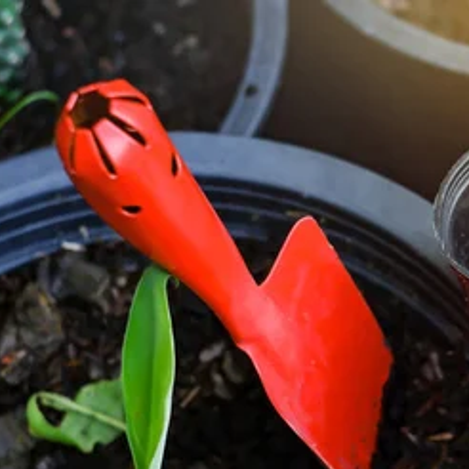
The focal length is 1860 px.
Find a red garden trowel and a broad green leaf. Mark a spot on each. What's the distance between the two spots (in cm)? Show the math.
Red garden trowel: pixel (204, 256), depth ≈ 79.1 cm
Broad green leaf: pixel (147, 389), depth ≈ 83.1 cm
Offset across the image ≈ 6.5 cm
Depth offset = 83.1 − 79.1 = 4.0 cm
Straight-line distance = √(offset across the image² + depth offset²) = √(6.5² + 4.0²) = 7.6 cm
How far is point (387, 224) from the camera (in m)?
0.927
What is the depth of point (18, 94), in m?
1.081
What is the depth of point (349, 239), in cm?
95.5
